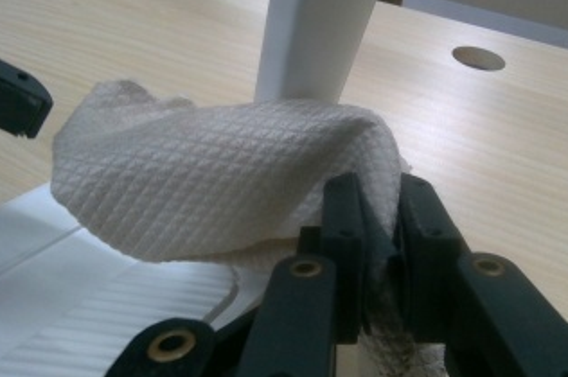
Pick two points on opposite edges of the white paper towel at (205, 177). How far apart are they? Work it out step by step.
True span ≈ 7.7 cm
Edge pixels: (54, 161), (395, 198)
Apparent span = √((395 − 54)² + (198 − 161)²) = 343 px
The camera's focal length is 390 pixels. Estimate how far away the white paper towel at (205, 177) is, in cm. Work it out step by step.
Depth = focal length × true span ÷ apparent span = 390 × 7.7 ÷ 343 = 8.8 cm
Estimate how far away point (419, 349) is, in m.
0.081
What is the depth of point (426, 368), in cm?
8.2
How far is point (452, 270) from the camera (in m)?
0.073
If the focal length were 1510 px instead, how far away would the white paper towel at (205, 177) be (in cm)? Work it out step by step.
Depth = focal length × true span ÷ apparent span = 1510 × 7.7 ÷ 343 = 33.9 cm
